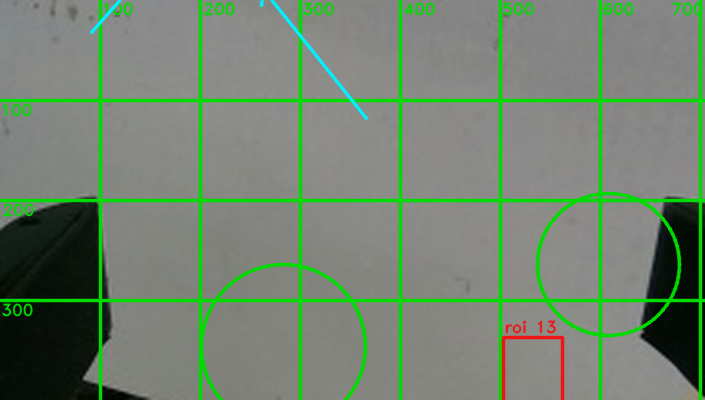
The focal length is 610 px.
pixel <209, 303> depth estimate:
29.3 centimetres
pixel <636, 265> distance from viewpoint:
26.7 centimetres
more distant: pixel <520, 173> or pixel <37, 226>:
Pixel <520, 173>
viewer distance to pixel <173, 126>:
27.9 centimetres
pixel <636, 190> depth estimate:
26.2 centimetres
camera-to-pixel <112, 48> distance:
27.6 centimetres
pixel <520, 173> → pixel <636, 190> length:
4.8 centimetres
